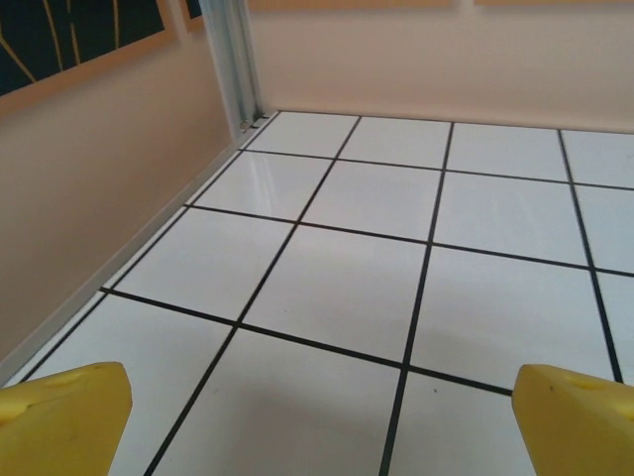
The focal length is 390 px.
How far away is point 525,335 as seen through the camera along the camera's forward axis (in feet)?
0.695

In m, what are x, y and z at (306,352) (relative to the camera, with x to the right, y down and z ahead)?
(-0.005, 0.062, 0.217)

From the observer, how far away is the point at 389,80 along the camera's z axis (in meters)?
0.442

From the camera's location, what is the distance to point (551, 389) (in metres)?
0.079

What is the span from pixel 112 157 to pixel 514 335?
0.326 m

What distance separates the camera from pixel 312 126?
0.436 metres

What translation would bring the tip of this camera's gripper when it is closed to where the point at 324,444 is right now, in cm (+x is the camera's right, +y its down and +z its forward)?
(0.3, 5.9, 8.5)

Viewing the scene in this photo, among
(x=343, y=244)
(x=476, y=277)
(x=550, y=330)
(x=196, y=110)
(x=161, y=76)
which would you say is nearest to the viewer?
(x=550, y=330)

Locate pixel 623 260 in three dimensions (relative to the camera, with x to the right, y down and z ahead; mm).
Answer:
(196, 13, 247)

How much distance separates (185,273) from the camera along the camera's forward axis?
274mm

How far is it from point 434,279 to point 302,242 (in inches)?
3.79

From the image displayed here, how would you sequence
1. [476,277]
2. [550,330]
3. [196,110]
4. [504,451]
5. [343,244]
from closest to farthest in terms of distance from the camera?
[504,451] < [550,330] < [476,277] < [343,244] < [196,110]

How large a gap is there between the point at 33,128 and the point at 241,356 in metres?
0.214

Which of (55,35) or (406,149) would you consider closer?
(55,35)

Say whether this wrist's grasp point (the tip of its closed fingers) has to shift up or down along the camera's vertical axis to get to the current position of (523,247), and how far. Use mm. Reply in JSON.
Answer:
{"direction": "up", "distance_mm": 29}

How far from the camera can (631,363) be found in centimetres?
19.4

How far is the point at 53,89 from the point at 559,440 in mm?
349

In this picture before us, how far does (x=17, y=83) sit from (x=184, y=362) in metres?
0.219

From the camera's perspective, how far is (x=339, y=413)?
189mm

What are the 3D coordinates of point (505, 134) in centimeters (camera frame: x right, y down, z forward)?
(18.8, -10.4, 38.3)

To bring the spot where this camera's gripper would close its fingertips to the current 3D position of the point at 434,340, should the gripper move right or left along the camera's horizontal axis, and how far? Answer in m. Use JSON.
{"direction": "right", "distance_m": 0.064}

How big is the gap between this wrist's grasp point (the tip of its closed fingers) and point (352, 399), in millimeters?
111

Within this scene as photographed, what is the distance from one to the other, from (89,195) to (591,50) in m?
0.464

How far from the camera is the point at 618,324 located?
0.212 metres

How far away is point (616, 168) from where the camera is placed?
324 millimetres

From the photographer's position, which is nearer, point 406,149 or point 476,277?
point 476,277

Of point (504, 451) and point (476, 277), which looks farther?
point (476, 277)
